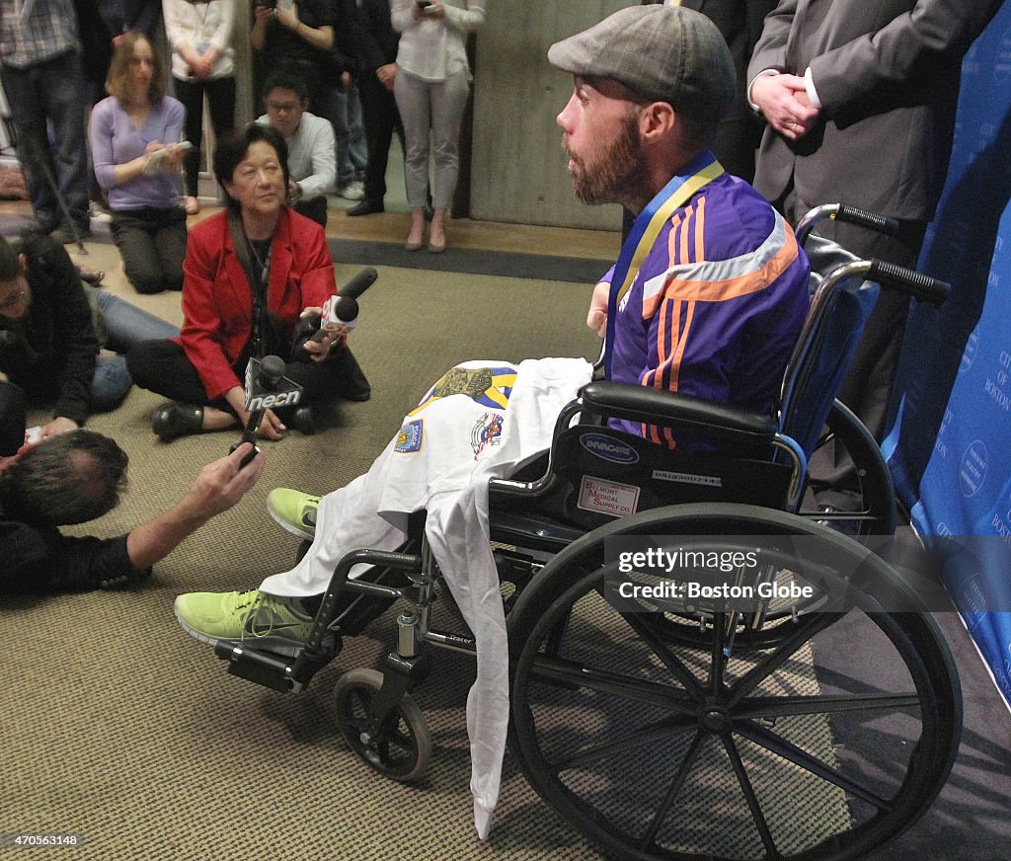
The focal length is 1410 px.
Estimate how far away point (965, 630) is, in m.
2.853
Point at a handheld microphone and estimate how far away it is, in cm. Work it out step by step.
Position in the image: (265, 396)
Edges: (240, 468), (278, 355)
Apparent size = sqrt((278 - 240)^2 + (468 - 355)^2) = 119 px
Real size ≈ 20.4 cm
Depth = focal length * real size / apparent size = 1410 * 20.4 / 119 = 241.7 cm
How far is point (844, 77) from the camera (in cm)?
285.9
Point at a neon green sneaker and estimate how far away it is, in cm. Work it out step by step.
Position in the image: (244, 619)
Edges: (175, 608), (308, 629)
Apparent size = sqrt((308 - 175)^2 + (629 - 608)^2) = 135 px
Real size ≈ 23.8 cm
Depth = focal length * real size / apparent size = 1410 * 23.8 / 135 = 248.6 cm
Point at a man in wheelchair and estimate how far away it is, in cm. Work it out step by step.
Position in the image: (650, 313)
Edges: (281, 652), (731, 60)
Apparent size = sqrt((731 - 281)^2 + (652 - 60)^2) = 744 px
Real size ≈ 114.6 cm
Depth = focal length * real size / apparent size = 1410 * 114.6 / 744 = 217.2 cm
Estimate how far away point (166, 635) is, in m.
2.713
